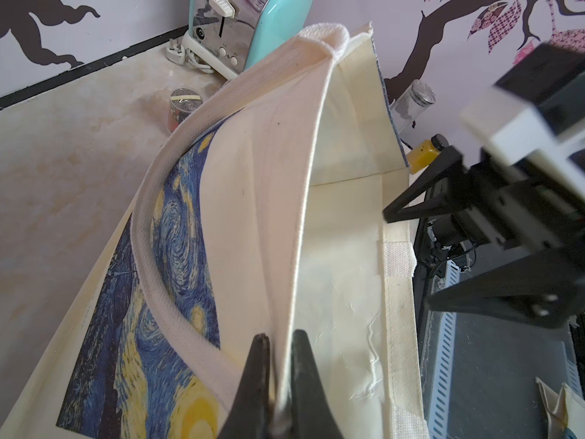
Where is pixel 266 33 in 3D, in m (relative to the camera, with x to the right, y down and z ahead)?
(-0.051, -0.332, 0.453)

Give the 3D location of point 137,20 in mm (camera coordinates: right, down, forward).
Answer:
(-317, -380, 460)

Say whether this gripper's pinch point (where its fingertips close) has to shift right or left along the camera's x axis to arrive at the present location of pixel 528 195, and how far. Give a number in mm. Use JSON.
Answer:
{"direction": "right", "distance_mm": 170}

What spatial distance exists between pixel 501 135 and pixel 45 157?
49.6 centimetres

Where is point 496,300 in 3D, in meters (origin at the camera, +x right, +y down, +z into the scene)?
(0.135, 0.050, 0.176)

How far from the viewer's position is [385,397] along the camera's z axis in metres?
0.249

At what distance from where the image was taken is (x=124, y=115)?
0.391 meters

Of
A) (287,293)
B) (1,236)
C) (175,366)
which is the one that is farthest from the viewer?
(1,236)

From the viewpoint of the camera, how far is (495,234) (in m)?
0.220

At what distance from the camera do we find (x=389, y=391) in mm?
252

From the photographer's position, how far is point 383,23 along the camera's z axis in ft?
2.087

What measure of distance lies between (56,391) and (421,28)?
91.1 cm

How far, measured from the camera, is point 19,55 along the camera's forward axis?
0.329 meters

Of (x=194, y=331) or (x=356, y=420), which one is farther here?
(x=356, y=420)

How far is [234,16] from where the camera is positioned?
426mm

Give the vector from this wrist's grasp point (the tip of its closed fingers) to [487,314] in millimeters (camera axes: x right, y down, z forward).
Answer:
(141, 13, 85)

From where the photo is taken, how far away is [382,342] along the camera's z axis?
27.7 cm

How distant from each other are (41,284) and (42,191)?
0.118 m

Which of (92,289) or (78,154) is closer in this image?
(92,289)

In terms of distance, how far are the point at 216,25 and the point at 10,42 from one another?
314mm

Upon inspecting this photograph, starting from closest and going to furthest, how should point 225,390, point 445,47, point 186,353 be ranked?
1. point 225,390
2. point 186,353
3. point 445,47

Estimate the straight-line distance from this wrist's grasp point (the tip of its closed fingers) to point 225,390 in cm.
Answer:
4.1

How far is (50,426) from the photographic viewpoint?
0.235 meters

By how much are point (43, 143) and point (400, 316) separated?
1.714ft

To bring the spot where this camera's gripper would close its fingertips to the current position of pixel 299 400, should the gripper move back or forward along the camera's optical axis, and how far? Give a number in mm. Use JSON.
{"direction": "back", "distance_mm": 30}

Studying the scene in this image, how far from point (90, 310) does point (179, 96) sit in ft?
1.028

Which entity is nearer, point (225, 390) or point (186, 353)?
point (225, 390)
